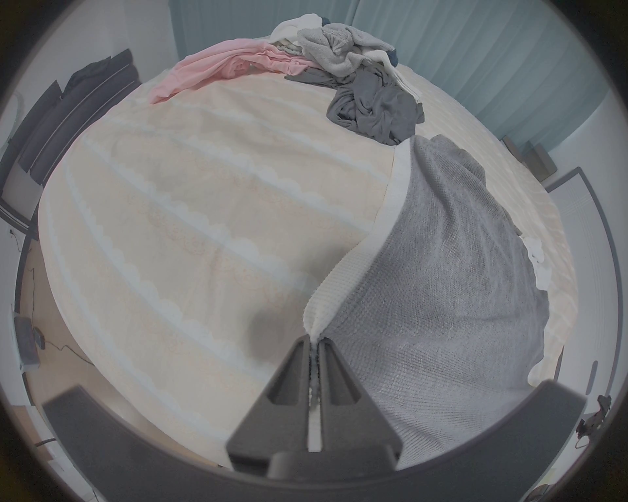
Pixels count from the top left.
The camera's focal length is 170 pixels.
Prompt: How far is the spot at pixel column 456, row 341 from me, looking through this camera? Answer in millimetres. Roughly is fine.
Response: 126

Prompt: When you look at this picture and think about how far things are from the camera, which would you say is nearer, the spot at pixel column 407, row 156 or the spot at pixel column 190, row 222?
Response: spot at pixel column 190, row 222

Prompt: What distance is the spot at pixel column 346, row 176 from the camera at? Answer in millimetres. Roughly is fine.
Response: 179

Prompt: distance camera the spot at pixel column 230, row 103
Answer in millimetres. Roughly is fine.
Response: 196

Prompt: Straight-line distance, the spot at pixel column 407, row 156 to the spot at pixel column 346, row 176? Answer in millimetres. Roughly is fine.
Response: 113

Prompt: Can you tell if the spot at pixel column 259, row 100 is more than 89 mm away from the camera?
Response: yes

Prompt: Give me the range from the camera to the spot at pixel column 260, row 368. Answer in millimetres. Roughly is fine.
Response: 112

